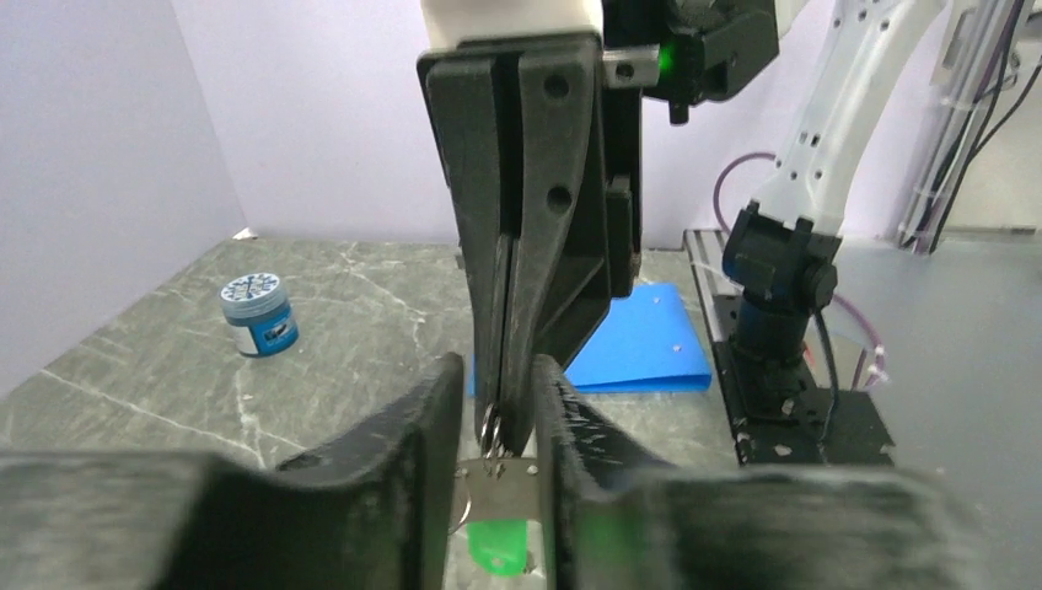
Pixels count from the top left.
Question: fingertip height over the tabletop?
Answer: ~247 mm

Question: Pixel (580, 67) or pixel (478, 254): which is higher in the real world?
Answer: pixel (580, 67)

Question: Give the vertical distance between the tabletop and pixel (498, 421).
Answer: ~222 mm

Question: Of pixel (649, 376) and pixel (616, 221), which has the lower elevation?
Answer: pixel (649, 376)

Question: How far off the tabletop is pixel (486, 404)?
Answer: ~226 mm

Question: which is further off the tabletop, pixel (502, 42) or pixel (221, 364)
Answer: pixel (502, 42)

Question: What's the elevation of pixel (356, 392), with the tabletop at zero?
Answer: ~0 mm

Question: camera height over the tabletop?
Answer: ~341 mm

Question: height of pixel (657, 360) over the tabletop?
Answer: ~17 mm

